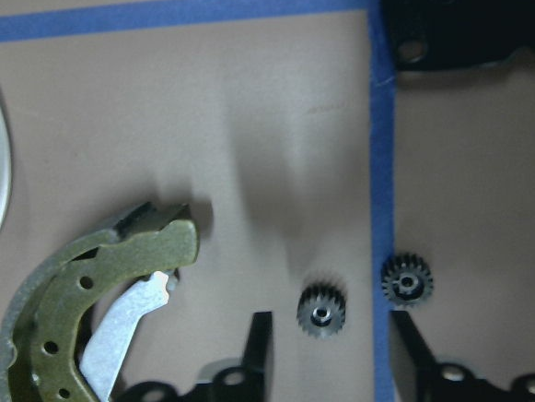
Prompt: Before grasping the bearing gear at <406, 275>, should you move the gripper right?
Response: Yes.

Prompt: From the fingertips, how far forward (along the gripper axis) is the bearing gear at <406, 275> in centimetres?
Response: Roughly 2.3 cm.

